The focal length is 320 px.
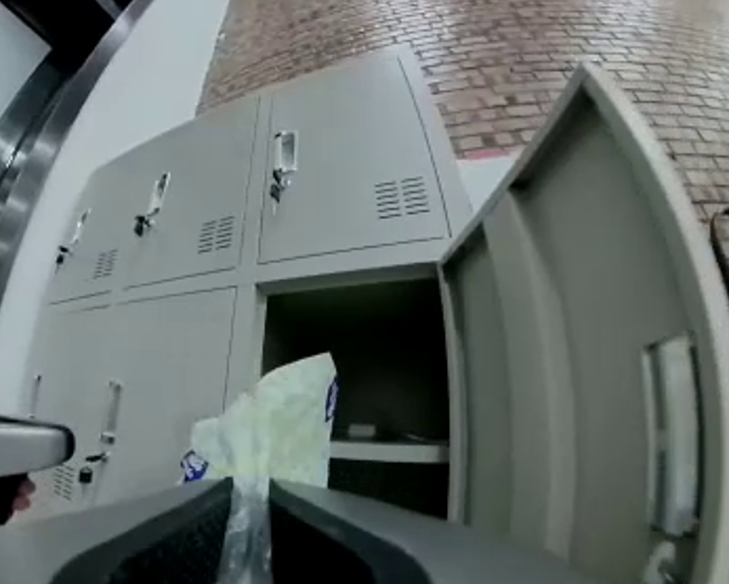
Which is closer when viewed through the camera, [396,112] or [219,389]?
[219,389]

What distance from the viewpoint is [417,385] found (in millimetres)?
625

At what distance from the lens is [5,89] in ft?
1.709

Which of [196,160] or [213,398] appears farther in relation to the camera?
[196,160]

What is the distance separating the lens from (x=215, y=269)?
450 mm

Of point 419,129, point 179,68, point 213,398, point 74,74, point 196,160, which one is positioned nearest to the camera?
point 213,398

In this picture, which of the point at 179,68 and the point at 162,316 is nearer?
the point at 162,316

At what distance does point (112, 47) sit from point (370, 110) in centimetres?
111.8

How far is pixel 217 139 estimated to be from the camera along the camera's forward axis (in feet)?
1.897

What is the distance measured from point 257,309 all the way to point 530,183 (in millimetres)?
344

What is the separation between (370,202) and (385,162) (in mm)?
75

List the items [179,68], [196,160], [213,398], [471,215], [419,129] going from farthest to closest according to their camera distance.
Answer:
1. [179,68]
2. [196,160]
3. [419,129]
4. [471,215]
5. [213,398]

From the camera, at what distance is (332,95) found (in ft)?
1.836

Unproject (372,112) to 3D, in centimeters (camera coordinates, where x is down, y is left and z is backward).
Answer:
(-30.2, -2.7, -52.1)

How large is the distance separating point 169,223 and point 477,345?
53.8cm

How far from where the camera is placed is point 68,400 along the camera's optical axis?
39.8 cm

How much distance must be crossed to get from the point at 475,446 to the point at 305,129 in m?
0.537

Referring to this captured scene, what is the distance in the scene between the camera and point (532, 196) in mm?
254

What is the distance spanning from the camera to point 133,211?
55.2 centimetres

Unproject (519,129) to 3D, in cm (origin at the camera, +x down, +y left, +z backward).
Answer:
(-52.1, -52.3, -100.5)

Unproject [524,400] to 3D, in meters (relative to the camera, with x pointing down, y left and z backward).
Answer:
(0.075, -0.120, -0.228)

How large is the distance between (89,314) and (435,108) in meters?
0.735

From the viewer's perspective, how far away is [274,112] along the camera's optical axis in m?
0.574
